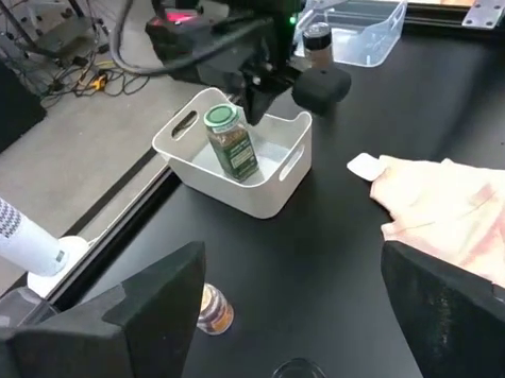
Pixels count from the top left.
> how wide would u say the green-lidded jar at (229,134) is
Side to side, the width of the green-lidded jar at (229,134) is about 4.8 cm.
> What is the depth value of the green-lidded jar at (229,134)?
Along the camera's viewing axis, the green-lidded jar at (229,134) is 42.4 cm out.
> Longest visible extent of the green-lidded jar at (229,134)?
The physical length of the green-lidded jar at (229,134) comes to roughly 10.6 cm.
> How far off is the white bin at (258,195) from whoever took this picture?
The camera is separated from the white bin at (258,195) by 41.1 cm.
